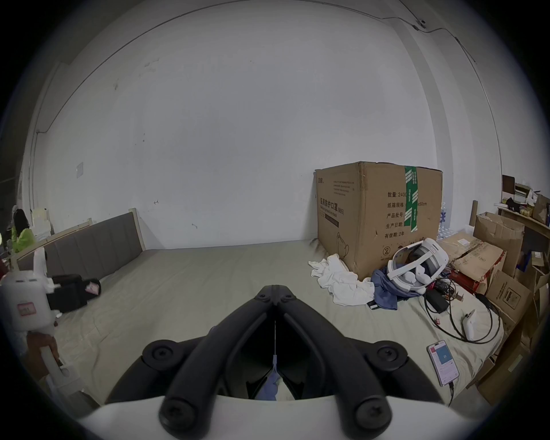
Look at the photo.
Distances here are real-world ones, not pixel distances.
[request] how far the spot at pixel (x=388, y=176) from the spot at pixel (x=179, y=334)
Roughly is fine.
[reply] 0.92 m
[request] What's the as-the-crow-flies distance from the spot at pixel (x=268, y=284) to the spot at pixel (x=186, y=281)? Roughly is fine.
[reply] 0.42 m
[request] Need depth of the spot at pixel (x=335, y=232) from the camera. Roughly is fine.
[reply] 0.81 m
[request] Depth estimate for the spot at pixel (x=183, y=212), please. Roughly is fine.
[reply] 1.13 m
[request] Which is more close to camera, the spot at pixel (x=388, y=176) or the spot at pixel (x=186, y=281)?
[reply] The spot at pixel (x=388, y=176)
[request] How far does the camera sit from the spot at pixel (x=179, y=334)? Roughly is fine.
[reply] 0.39 m
